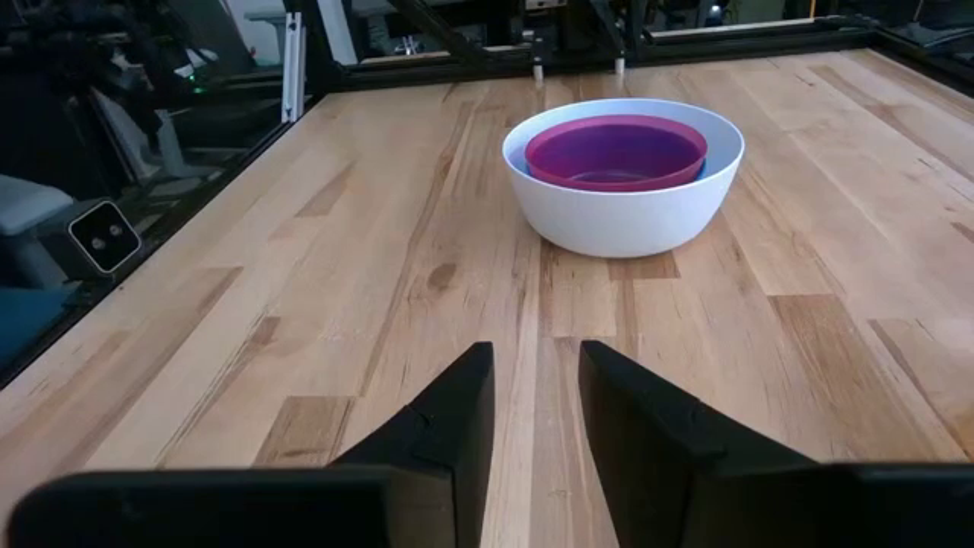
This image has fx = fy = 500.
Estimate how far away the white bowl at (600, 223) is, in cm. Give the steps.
Actual size ≈ 13.5 cm
Opposite edges: (510, 178), (732, 178)
Size in the image = 732 - 510 = 222 px
Distance = focal length * actual size / size in the image = 500 * 13.5 / 222 = 30.4 cm
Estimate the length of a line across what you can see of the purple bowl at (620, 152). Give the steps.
Actual size ≈ 12.0 cm
Opposite edges: (525, 153), (705, 153)
Size in the image = 705 - 525 = 180 px
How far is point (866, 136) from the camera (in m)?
0.434
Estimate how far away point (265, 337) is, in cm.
30.6
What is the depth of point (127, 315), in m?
0.339
